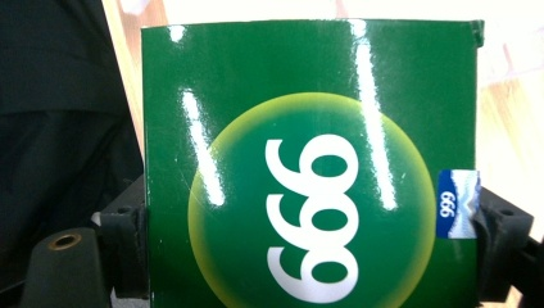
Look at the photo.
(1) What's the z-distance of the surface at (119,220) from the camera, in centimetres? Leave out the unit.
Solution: 6.5
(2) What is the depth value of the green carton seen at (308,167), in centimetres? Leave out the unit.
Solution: 6.5
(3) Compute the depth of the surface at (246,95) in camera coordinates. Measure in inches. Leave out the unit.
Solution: 2.5
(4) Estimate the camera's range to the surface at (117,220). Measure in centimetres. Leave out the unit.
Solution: 6.5
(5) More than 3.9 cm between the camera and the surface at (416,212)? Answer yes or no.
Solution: Yes
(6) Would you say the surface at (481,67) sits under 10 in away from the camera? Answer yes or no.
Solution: No
